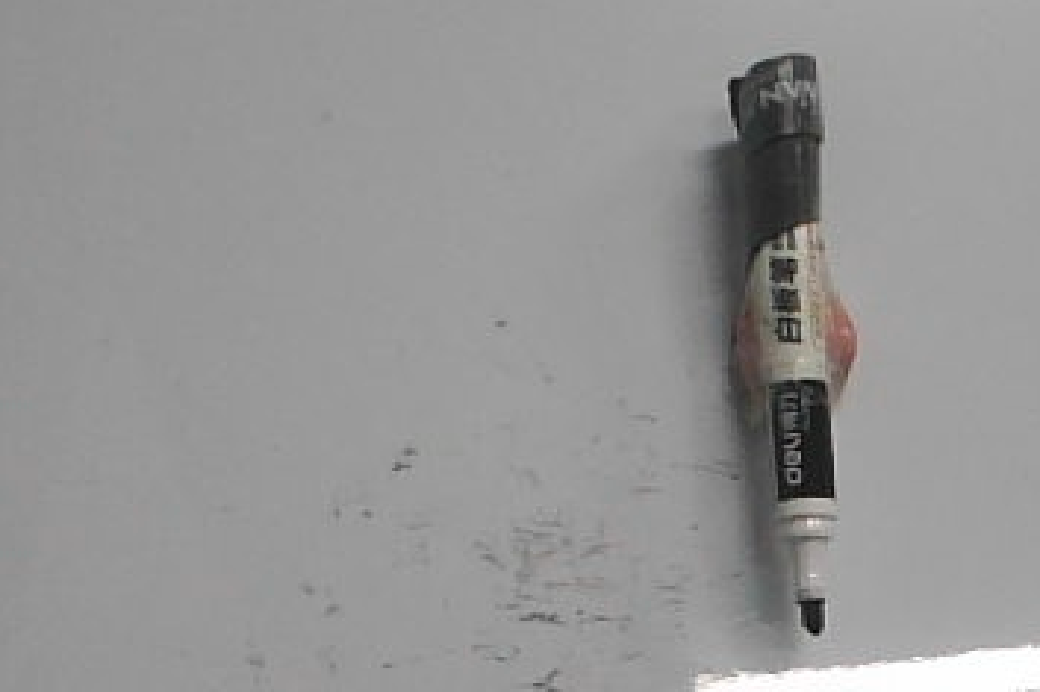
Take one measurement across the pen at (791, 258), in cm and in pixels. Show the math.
Physical size ~ 13.2 cm
Endpoints: (787, 54), (800, 613)
Size in the image = sqrt((800 - 787)**2 + (613 - 54)**2) = 559 px
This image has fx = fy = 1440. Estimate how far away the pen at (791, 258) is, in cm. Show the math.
Depth = focal length * physical size / size in the image = 1440 * 13.2 / 559 = 34.0 cm
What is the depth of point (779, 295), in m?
0.336
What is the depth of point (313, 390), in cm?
35.0
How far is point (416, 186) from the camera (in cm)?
36.1
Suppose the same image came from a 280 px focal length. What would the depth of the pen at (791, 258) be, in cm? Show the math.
Depth = focal length * physical size / size in the image = 280 * 13.2 / 559 = 6.6 cm
